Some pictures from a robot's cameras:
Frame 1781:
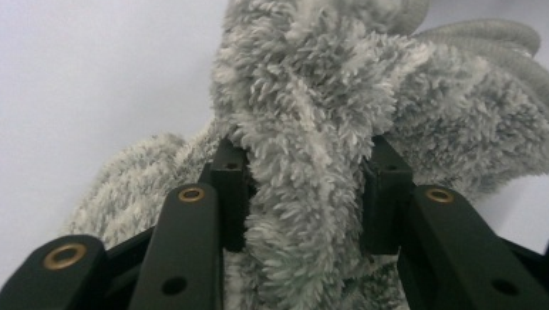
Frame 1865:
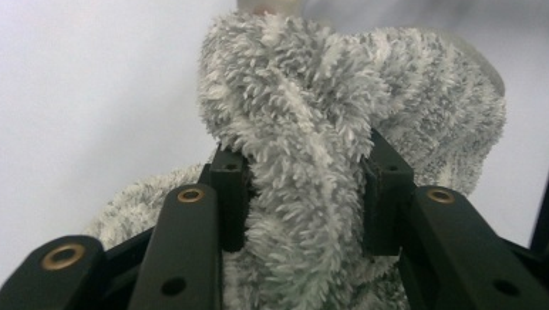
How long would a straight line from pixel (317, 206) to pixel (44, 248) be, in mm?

60 mm

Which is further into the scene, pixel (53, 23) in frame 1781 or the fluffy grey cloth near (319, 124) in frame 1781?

pixel (53, 23) in frame 1781

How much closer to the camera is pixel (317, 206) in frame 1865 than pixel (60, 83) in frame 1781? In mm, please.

88 mm

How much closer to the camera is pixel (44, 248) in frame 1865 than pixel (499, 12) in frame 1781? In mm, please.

139 mm

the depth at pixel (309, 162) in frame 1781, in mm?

82 mm

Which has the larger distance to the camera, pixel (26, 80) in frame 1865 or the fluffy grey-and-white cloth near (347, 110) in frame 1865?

pixel (26, 80) in frame 1865

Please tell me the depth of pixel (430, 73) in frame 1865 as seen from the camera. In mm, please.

108 mm

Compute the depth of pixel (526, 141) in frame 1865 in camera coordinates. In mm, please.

210 mm

